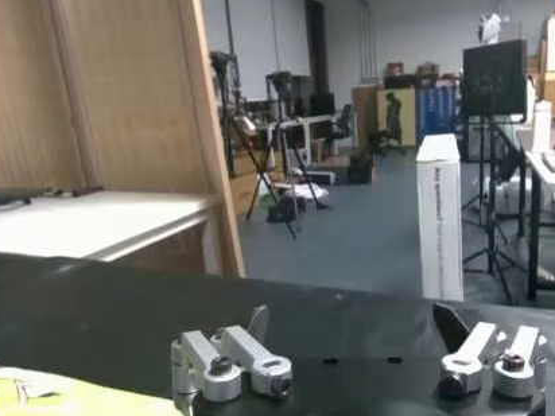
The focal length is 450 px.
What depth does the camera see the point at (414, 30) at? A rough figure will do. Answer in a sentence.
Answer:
By my estimate, the point at (414, 30) is 24 feet from the camera.
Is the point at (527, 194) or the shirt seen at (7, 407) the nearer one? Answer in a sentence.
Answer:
Between the point at (527, 194) and the shirt seen at (7, 407), the one more in the foreground is the shirt seen at (7, 407).
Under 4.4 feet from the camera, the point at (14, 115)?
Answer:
No
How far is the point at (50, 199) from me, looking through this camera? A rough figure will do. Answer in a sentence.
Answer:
The estimated depth of the point at (50, 199) from the camera is 5 feet.
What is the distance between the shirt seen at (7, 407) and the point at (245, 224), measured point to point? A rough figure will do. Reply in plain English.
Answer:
Straight-line distance, the shirt seen at (7, 407) to the point at (245, 224): 12 feet.
